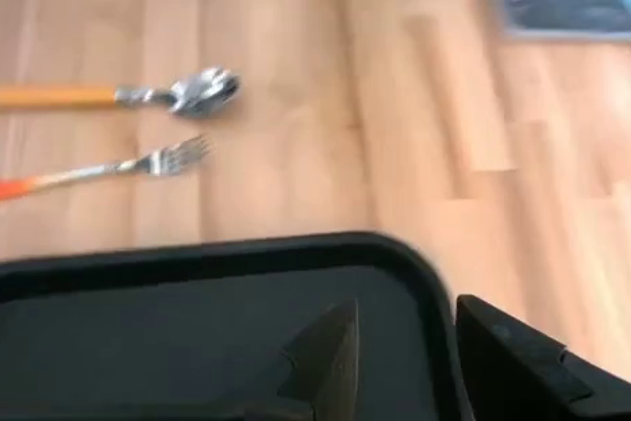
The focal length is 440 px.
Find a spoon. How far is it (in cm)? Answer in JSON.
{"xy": [202, 92], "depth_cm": 36.2}
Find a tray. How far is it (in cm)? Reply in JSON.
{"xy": [145, 326], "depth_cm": 30.3}
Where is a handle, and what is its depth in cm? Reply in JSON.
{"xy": [3, 98], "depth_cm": 33.6}
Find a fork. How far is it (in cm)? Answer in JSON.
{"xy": [168, 160], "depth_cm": 34.8}
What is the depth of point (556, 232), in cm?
39.1
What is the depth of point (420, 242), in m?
0.36
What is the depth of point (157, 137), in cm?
35.5
